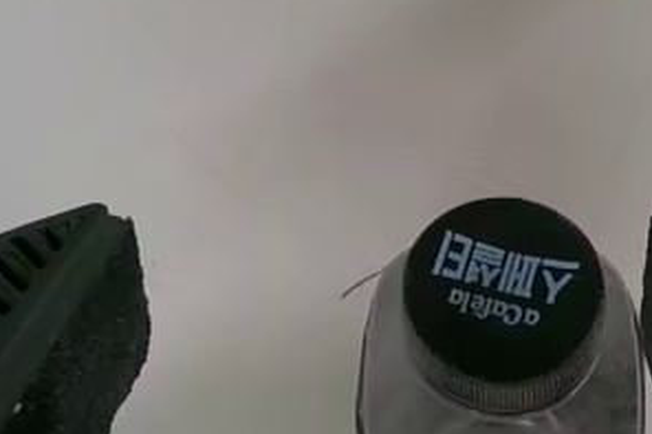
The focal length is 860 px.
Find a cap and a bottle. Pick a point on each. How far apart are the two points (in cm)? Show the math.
Cap: pixel (503, 274), depth ≈ 16.3 cm
Bottle: pixel (503, 351), depth ≈ 15.6 cm
Offset across the image ≈ 1.3 cm
Depth offset = 16.3 − 15.6 = 0.7 cm
Total distance = √(offset across the image² + depth offset²) = √(1.3² + 0.7²) = 1.5 cm
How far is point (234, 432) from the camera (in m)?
0.313
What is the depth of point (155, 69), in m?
0.402
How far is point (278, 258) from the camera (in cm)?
34.9
